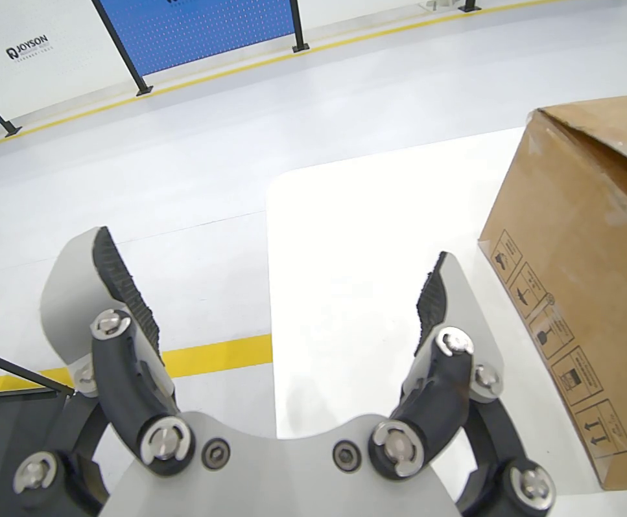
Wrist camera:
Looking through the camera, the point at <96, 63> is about 226.0 centimeters away.
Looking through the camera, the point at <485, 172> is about 43.6 centimeters away.
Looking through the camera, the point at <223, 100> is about 213.6 centimeters away.
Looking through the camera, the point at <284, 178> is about 47.7 centimeters away.
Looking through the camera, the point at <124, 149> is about 192.6 centimeters away.
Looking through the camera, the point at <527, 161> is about 26.0 centimeters away.
